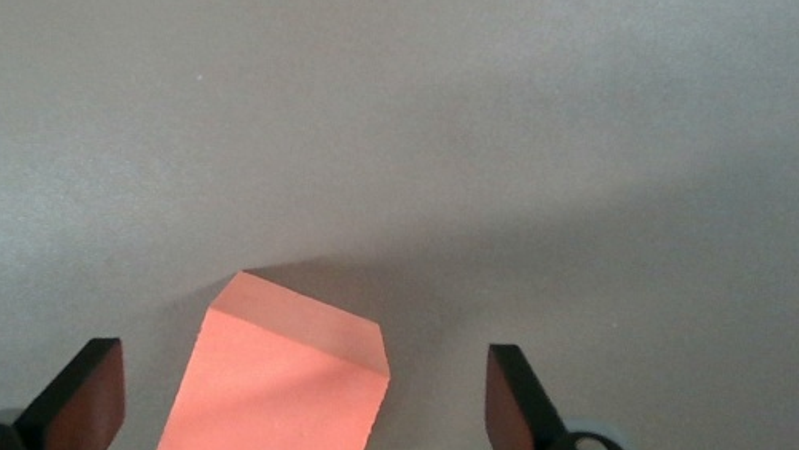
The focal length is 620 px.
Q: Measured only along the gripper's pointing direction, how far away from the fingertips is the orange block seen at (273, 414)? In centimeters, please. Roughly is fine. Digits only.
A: 3
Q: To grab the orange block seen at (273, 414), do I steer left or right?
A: left
